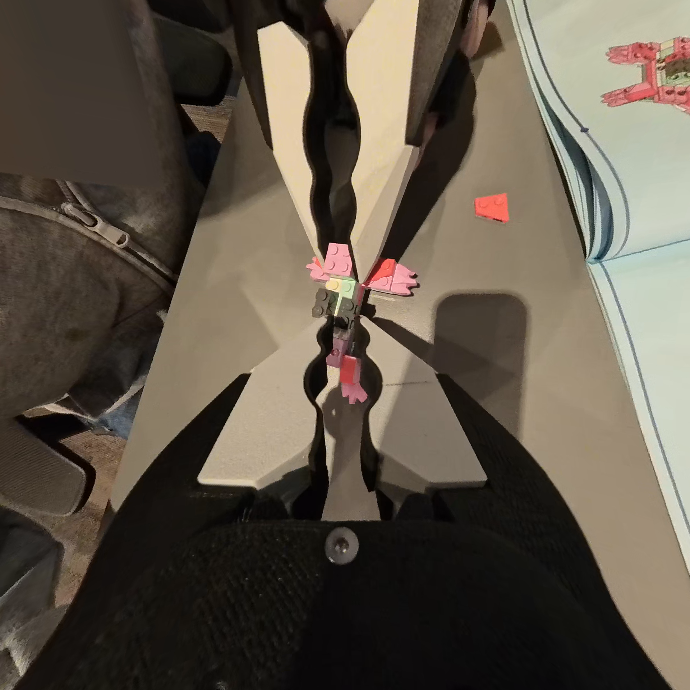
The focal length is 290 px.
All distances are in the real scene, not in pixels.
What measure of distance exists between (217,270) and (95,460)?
1349 mm

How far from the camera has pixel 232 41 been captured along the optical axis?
34.9 cm

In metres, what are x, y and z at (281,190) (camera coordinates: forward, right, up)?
(0.198, -0.044, 0.106)

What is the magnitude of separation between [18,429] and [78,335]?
32.8cm

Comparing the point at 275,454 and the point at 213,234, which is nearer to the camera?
the point at 275,454

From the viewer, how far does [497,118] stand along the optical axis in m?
0.166

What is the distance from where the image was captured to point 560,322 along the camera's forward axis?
0.506ft

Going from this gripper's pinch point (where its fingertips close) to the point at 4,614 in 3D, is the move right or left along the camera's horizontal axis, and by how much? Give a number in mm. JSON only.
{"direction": "left", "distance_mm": 173}

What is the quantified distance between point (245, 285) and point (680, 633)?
0.969 feet

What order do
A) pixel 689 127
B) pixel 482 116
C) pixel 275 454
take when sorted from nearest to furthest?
pixel 275 454
pixel 689 127
pixel 482 116

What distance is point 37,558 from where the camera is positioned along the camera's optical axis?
0.177m

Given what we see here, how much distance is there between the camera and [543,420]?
154mm

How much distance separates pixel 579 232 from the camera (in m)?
0.154

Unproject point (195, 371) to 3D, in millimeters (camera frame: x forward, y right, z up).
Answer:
(208, -108, -19)

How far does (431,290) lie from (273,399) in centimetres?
12.2

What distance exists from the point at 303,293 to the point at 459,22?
0.447 ft

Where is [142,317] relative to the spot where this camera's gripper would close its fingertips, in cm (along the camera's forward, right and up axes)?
(7.2, -15.7, 0.8)

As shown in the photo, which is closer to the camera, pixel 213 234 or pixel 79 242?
pixel 79 242

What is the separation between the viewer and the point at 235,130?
20.9 centimetres

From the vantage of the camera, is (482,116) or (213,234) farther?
(213,234)

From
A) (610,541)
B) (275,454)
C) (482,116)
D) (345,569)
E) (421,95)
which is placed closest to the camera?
(345,569)

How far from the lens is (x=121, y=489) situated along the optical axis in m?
0.219

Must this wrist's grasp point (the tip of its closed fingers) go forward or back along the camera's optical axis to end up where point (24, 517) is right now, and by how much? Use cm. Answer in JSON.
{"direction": "forward", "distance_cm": 4.8}

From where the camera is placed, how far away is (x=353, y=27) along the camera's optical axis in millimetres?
118

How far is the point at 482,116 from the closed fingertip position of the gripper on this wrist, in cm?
14.5

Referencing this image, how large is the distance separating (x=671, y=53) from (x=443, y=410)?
21.5 centimetres

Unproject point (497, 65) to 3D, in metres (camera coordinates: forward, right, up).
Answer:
(0.167, 0.088, 0.161)
